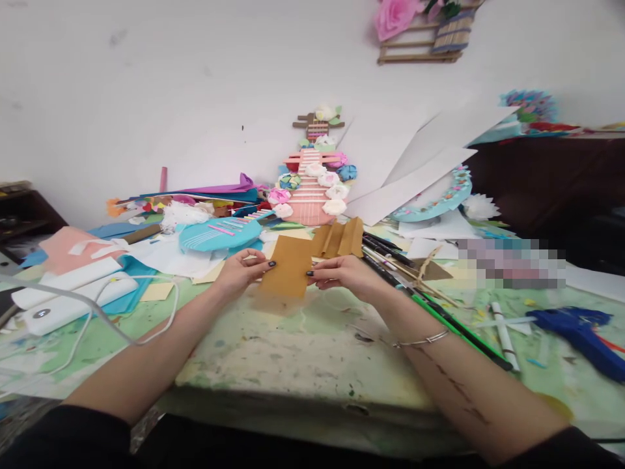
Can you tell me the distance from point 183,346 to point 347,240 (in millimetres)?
427

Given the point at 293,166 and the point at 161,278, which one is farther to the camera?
the point at 293,166

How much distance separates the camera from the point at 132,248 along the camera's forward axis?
458mm

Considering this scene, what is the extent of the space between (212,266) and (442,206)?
614 mm

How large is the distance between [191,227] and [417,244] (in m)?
0.605

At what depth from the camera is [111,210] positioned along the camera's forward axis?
698 millimetres

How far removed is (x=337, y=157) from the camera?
71.4 cm

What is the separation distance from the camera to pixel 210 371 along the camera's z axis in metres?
0.246

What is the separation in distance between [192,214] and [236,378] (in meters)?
0.526

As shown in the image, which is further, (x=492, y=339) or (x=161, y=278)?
(x=161, y=278)

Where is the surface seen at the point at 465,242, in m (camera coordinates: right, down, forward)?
(0.336, 0.024, 0.520)

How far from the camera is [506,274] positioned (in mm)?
480

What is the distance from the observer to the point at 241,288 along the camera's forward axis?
0.321 meters

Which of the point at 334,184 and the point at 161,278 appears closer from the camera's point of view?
the point at 161,278

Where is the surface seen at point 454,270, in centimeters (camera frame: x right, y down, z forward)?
(28.9, 10.0, 47.7)

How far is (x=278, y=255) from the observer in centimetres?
35.8

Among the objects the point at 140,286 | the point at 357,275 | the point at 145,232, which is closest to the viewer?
the point at 357,275

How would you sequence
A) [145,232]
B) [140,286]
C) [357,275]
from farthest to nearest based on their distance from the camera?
[145,232] > [140,286] > [357,275]

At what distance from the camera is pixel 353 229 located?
1.941 feet

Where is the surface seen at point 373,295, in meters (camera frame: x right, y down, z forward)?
(0.081, 0.111, 0.296)

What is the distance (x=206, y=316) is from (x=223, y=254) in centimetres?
23.5

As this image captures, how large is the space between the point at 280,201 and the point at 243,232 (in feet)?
0.683

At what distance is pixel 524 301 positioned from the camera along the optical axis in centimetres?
40.7
